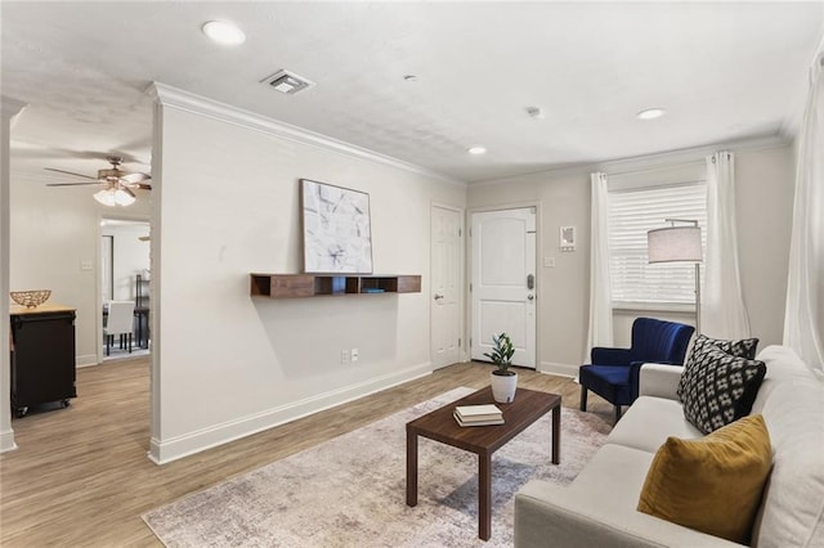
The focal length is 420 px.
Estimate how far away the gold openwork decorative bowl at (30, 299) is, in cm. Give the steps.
Opposite edges: (10, 296), (51, 294)
Actual span ≈ 37.9 cm
Span in the image = √((51 - 10)² + (296 - 294)²) = 41 px
Depth = focal length × actual span / span in the image = 420 × 37.9 / 41 = 388.2 cm
